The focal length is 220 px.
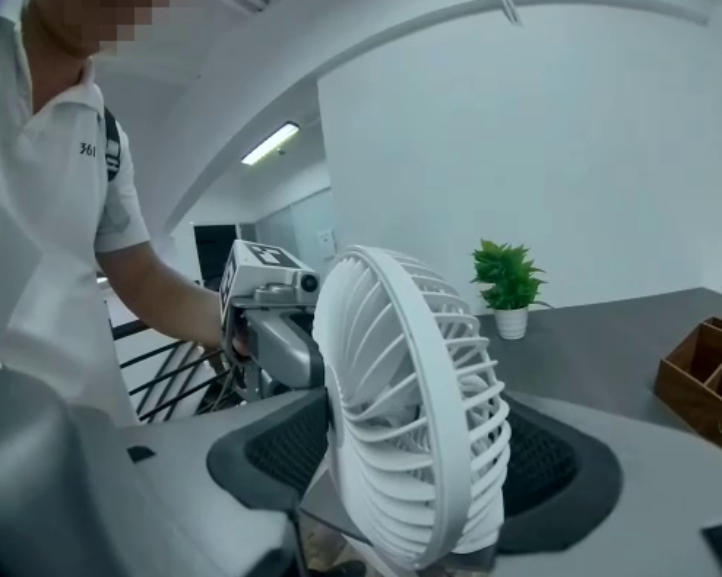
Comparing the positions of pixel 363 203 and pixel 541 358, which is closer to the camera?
pixel 541 358

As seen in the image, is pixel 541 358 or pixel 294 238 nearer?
pixel 541 358

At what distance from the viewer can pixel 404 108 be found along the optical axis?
78.9cm

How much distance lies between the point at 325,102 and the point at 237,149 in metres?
1.018

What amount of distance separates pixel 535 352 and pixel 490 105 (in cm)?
90.5

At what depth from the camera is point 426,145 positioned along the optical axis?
0.783m

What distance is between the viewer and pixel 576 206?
0.533m

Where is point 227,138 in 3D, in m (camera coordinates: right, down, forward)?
(-1.077, -1.130, 1.432)

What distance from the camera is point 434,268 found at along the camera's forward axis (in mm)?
883

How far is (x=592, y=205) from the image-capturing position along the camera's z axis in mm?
496

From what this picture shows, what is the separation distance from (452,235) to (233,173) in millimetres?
4673

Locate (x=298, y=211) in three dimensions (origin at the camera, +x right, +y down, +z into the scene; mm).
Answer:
(-1125, -1354, 3819)

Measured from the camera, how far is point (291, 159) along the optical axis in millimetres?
3525

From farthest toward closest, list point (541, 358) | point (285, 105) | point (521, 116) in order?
point (285, 105) > point (521, 116) > point (541, 358)

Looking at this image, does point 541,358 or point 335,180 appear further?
point 335,180

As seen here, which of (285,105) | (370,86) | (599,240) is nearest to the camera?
(599,240)

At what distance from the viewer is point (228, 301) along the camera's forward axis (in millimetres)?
187

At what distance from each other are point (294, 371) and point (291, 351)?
0.036 feet

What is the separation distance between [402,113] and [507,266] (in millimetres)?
803

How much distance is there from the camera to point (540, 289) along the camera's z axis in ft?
2.192

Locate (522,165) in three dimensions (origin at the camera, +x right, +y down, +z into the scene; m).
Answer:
(0.575, -0.460, 0.608)

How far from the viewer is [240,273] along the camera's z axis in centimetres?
18.5

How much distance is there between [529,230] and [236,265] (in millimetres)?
881
